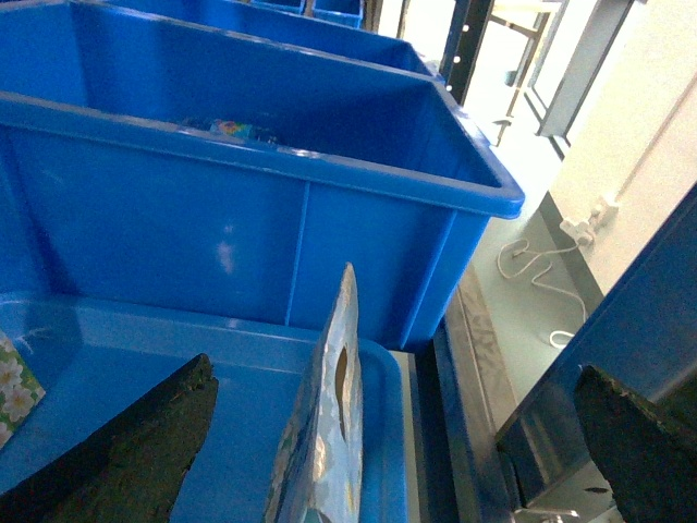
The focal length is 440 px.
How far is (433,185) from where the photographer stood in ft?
0.92

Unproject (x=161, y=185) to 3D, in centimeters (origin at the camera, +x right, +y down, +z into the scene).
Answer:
(-12.6, -5.5, 28.2)

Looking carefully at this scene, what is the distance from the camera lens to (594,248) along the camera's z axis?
1.56m

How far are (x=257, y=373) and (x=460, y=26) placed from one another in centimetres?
60.3

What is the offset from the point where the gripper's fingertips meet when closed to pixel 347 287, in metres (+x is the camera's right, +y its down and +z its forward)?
(-0.013, -0.015, 0.106)

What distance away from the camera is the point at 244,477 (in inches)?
10.96

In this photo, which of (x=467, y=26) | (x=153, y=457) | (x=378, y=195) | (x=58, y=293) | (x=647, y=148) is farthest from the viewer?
(x=647, y=148)

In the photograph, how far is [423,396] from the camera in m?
0.36

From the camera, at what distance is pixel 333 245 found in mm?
310

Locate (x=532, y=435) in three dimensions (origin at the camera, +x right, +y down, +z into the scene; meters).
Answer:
(0.105, 0.098, 0.259)

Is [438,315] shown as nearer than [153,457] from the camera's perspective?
No

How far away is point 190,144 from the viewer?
261 mm

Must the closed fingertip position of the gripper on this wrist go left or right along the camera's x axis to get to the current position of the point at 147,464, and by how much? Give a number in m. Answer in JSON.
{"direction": "left", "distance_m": 0.044}

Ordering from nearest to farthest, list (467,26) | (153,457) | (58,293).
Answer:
(153,457) < (58,293) < (467,26)

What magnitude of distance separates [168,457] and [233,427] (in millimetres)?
243

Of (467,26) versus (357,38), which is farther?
(357,38)

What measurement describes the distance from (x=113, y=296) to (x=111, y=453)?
0.31 metres

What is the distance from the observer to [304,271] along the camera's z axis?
32.3 cm

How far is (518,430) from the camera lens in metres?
0.28

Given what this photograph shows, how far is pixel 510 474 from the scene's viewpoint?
0.891ft

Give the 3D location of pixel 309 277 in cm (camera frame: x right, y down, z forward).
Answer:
(-3.4, 0.5, 32.6)

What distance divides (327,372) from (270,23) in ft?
2.62

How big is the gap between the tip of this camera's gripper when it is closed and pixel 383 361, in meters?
0.24

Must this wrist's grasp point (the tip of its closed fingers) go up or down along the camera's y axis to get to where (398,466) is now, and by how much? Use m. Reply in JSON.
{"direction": "down", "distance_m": 0.100}

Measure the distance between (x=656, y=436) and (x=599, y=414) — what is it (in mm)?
15

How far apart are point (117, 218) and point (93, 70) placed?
0.36 m

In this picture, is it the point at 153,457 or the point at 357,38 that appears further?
the point at 357,38
